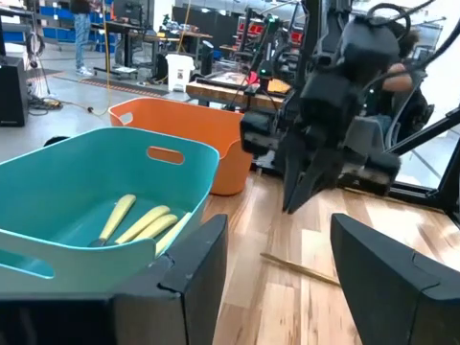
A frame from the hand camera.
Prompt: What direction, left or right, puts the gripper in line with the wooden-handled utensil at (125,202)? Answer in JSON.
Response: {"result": "left"}

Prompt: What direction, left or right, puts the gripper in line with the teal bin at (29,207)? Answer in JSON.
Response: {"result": "left"}

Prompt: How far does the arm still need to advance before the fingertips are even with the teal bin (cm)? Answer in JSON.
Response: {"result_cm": 21.1}

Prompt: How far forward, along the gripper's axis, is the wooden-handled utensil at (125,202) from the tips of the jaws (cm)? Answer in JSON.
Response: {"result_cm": 33.0}

